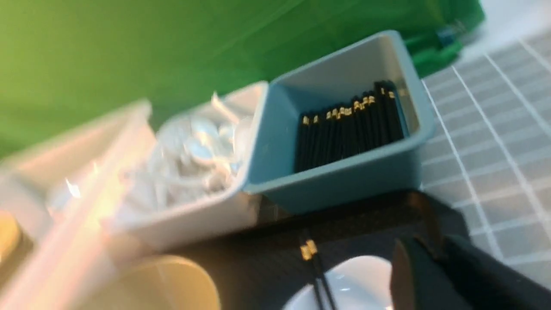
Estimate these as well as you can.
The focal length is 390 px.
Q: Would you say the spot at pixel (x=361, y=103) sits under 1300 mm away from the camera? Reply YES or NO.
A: YES
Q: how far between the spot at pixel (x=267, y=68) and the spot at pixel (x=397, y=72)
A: 217 mm
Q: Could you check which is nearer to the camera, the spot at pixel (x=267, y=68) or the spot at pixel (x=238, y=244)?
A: the spot at pixel (x=238, y=244)
